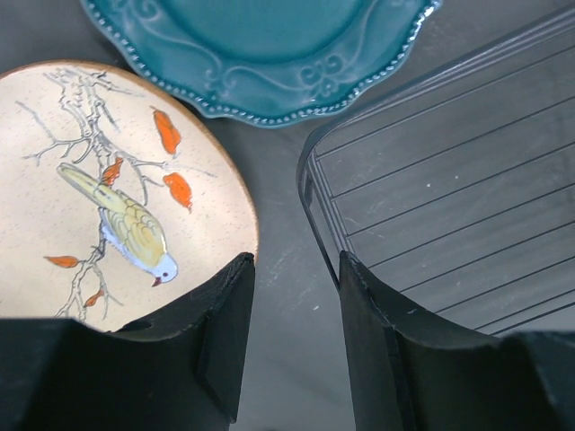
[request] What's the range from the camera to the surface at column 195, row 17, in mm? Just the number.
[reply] 200
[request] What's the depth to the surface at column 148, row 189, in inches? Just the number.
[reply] 9.2
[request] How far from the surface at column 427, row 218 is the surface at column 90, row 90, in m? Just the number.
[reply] 0.241
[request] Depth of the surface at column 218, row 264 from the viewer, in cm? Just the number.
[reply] 25.0
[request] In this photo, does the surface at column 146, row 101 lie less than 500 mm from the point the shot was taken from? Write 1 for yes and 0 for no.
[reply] 1
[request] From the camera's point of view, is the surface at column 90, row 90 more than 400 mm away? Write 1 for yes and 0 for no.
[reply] 0
